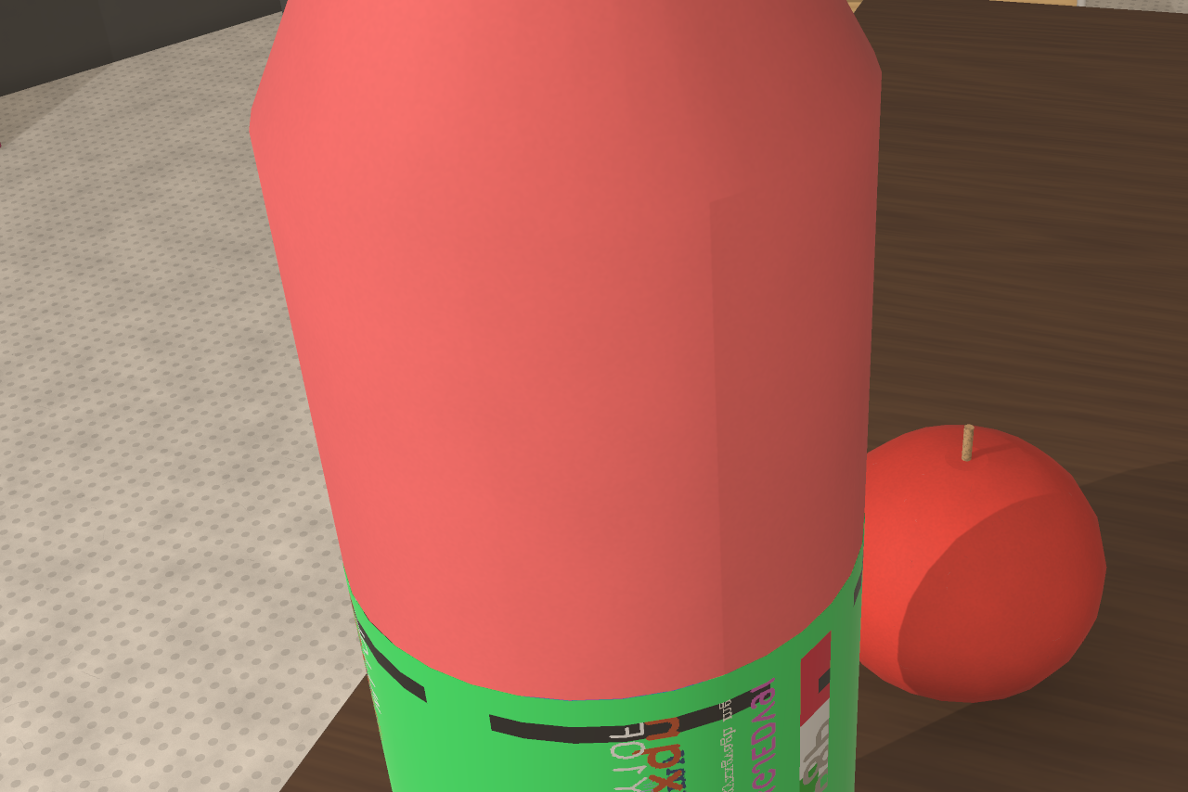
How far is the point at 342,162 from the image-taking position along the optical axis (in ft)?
0.594

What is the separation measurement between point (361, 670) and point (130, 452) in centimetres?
48.6

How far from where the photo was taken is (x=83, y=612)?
146.8 centimetres

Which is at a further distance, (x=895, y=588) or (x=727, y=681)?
(x=895, y=588)

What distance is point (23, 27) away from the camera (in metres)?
2.610

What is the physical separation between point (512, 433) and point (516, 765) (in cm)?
6.4

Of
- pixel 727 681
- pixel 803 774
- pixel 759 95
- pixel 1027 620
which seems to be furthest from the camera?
pixel 1027 620

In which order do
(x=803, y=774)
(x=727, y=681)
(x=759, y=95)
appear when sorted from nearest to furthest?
1. (x=759, y=95)
2. (x=727, y=681)
3. (x=803, y=774)

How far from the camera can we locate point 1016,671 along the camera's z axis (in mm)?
385

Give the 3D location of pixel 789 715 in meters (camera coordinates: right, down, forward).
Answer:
(0.031, 0.050, 0.232)

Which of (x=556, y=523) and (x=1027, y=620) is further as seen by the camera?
(x=1027, y=620)

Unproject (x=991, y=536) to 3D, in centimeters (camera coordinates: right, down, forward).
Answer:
(10.1, 3.6, 37.6)

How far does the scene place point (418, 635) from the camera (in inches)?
8.73

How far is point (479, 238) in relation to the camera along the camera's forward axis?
17.5 cm

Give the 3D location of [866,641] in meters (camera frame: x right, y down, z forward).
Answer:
(0.072, 0.065, 0.395)

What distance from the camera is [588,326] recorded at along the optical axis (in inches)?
7.10

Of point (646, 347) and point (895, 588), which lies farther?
point (895, 588)

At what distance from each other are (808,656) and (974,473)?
17.3 cm

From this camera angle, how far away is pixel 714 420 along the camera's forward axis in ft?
0.632

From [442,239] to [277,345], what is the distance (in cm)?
172.9

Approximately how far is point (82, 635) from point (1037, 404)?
3.745ft

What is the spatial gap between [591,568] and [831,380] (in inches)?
1.65

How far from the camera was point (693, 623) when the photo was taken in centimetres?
21.1
